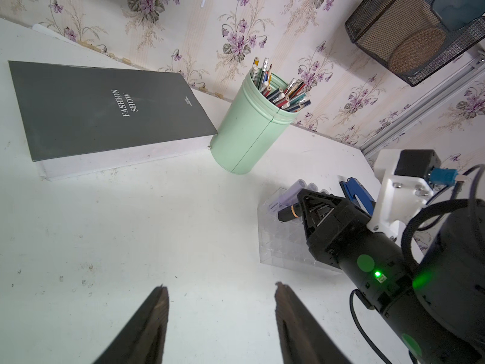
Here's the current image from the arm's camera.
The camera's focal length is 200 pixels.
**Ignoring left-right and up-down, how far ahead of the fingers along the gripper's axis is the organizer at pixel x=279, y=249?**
20.8 cm

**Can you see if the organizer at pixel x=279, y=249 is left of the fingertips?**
no

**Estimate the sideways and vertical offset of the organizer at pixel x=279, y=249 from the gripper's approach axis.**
9.9 cm right and 17.9 cm down

